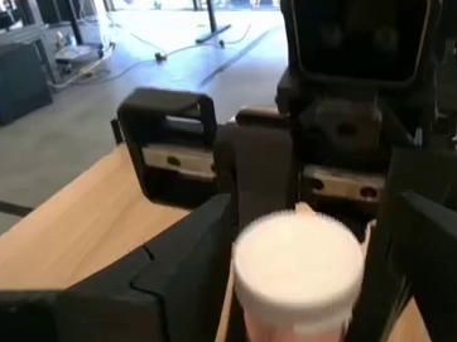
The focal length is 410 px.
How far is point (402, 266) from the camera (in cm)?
10.0
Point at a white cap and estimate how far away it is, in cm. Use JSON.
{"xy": [298, 261], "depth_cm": 8.0}
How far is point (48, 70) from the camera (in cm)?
332.0
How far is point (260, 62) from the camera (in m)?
3.715
